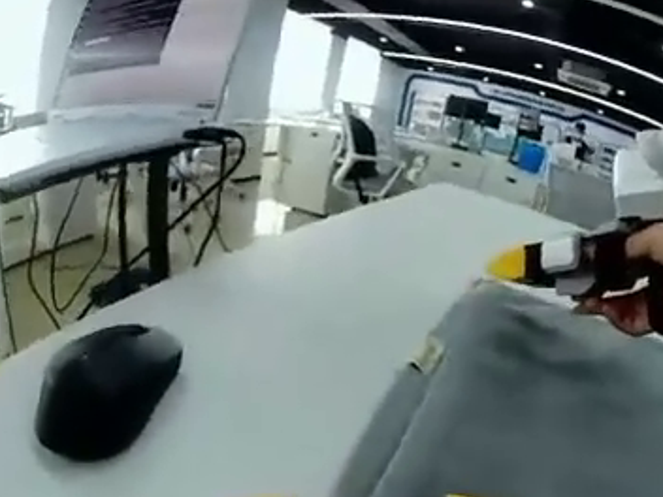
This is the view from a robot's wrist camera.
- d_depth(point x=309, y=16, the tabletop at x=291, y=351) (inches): 194
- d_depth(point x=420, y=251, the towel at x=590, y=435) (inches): 11
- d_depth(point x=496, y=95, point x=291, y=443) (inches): 214
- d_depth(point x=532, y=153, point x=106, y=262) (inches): 43
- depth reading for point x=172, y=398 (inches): 8
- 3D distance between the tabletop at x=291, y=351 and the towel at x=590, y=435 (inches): 8
